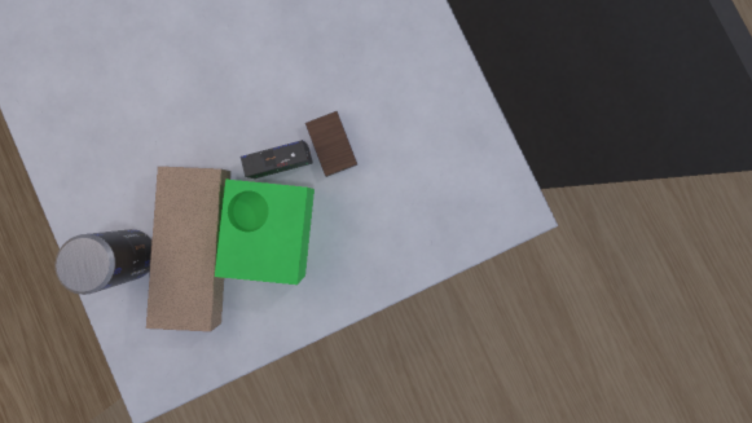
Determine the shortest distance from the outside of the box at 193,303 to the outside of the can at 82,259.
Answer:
1.1 centimetres
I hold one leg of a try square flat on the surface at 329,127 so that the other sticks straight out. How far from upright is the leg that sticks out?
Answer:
0°
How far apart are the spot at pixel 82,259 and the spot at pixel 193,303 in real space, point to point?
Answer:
13.8 centimetres
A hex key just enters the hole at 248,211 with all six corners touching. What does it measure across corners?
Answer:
4.9 centimetres
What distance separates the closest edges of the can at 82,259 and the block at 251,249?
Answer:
9.9 centimetres
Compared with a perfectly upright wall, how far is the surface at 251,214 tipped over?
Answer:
90°
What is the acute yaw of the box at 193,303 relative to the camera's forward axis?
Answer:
1°
